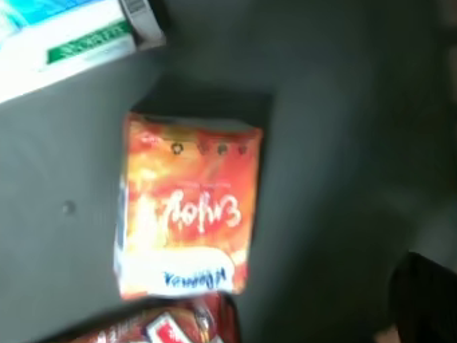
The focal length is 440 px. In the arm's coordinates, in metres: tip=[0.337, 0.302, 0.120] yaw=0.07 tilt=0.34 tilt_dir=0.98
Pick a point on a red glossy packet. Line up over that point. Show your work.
Red glossy packet: at (133, 342)
Going straight down, the gripper lands at: (132, 175)
Error right in the picture ~ 0.000 m
Error up in the picture ~ -0.082 m
Picture right, in the arm's axes = (cos(yaw), sin(yaw)) = (cos(0.07), sin(0.07)) = (0.998, 0.070)
Picture up, in the arm's axes = (-sin(yaw), cos(yaw)) = (-0.070, 0.998)
Move = error right * picture right + error up * picture up = 0.000 * (0.998, 0.070) + (-0.082) * (-0.070, 0.998) = (0.006, -0.082) m
Target = tip + move = (0.337, 0.302) + (0.006, -0.082) = (0.343, 0.220) m
Distance to move = sqrt(0.006**2 + (-0.082)**2) = 0.082 m
Lined up before moving (within 0.02 m)? 0.082 >= 0.02, so no
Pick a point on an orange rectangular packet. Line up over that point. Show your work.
Orange rectangular packet: at (189, 202)
Going straight down, the gripper lands at: (132, 175)
Error right in the picture ~ 0.022 m
Error up in the picture ~ -0.012 m
Picture right, in the arm's axes = (cos(yaw), sin(yaw)) = (cos(0.07), sin(0.07)) = (0.998, 0.070)
Picture up, in the arm's axes = (-sin(yaw), cos(yaw)) = (-0.070, 0.998)
Move = error right * picture right + error up * picture up = 0.022 * (0.998, 0.070) + (-0.012) * (-0.070, 0.998) = (0.023, -0.010) m
Target = tip + move = (0.337, 0.302) + (0.023, -0.010) = (0.360, 0.292) m
Distance to move = sqrt(0.023**2 + (-0.010)**2) = 0.025 m
Lined up before moving (within 0.02 m)? 0.025 >= 0.02, so no
